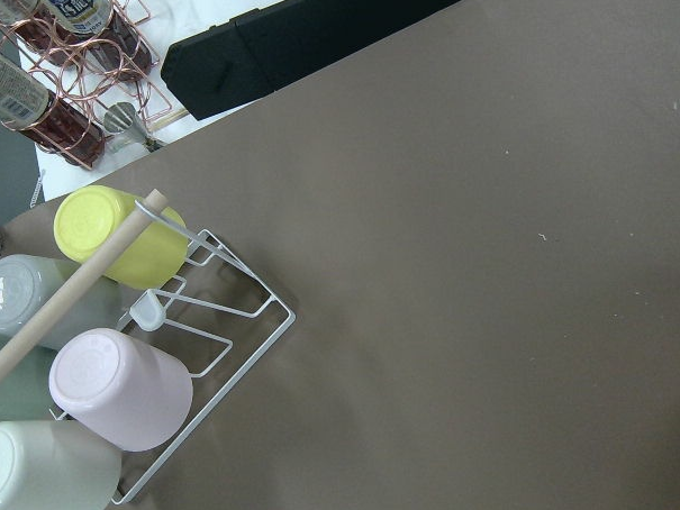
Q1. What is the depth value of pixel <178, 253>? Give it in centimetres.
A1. That's 42.8 centimetres.

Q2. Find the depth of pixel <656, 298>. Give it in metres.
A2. Looks like 0.415 metres.

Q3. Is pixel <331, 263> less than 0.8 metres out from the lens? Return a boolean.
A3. true

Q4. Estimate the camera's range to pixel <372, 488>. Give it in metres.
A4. Estimated at 0.423 metres.

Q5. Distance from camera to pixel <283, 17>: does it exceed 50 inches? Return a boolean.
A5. false

